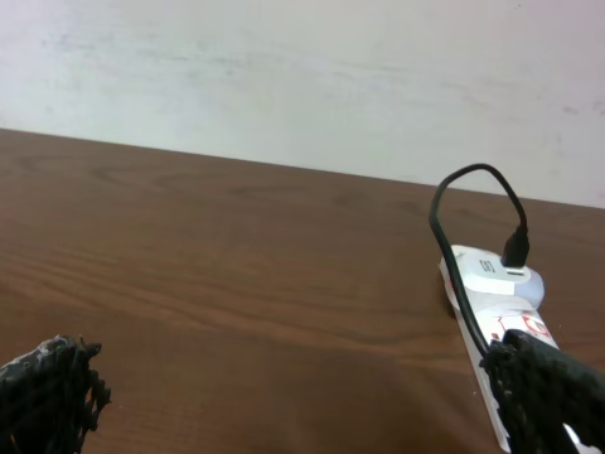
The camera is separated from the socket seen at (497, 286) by 321 mm.
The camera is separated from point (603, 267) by 441 mm.
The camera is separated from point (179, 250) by 407 mm.
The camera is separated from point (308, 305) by 353 mm.
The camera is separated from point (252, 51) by 540 mm.
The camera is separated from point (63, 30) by 547 mm.
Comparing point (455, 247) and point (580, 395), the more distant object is point (455, 247).
